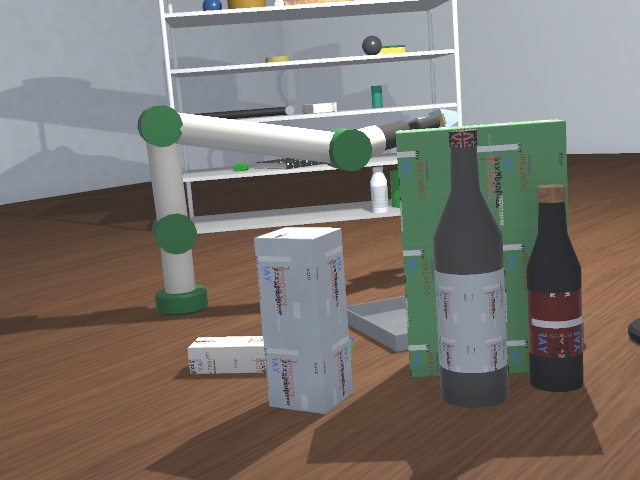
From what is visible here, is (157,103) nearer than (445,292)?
No

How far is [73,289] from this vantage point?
5.449 ft

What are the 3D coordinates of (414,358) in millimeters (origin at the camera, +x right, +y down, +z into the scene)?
(116, 145, 987)

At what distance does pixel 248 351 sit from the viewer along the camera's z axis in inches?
41.34

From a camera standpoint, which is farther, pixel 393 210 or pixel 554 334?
pixel 393 210

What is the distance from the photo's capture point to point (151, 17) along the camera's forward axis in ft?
13.523

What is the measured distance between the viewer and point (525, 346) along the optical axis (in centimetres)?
97.2

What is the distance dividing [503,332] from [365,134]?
0.543m

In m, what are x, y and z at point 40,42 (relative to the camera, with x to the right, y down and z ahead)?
(-1.270, -0.897, 3.653)

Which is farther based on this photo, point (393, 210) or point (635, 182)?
point (635, 182)

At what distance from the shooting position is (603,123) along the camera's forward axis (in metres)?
3.739

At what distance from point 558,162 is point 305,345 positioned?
14.16 inches

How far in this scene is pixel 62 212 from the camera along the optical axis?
10.060 ft

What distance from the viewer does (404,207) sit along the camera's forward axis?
37.62 inches

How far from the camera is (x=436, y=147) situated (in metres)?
0.940

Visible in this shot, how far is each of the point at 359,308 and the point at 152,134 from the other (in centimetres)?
44.6

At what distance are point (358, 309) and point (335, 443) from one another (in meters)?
0.466
